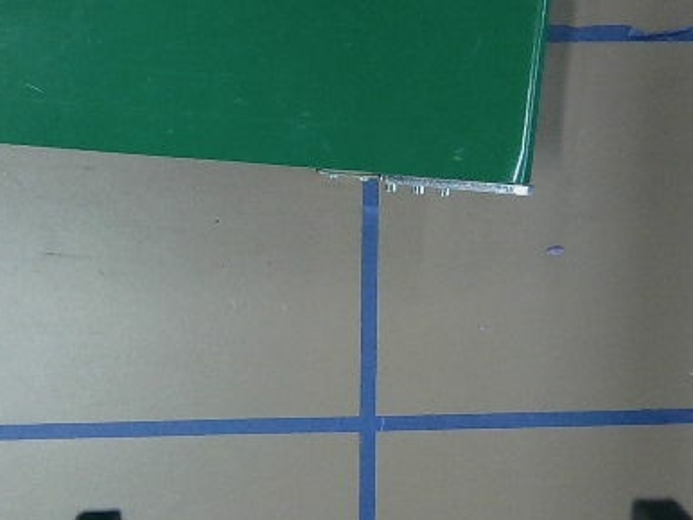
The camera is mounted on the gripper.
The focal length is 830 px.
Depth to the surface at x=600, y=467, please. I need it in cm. 54.8 centimeters
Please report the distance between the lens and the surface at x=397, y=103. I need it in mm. 422 millimeters
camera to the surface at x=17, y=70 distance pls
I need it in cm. 40.6 centimeters
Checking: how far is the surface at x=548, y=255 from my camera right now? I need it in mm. 518 millimeters
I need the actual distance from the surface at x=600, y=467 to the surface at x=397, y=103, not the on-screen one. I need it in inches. 11.1 inches
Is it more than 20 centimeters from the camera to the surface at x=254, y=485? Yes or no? Yes
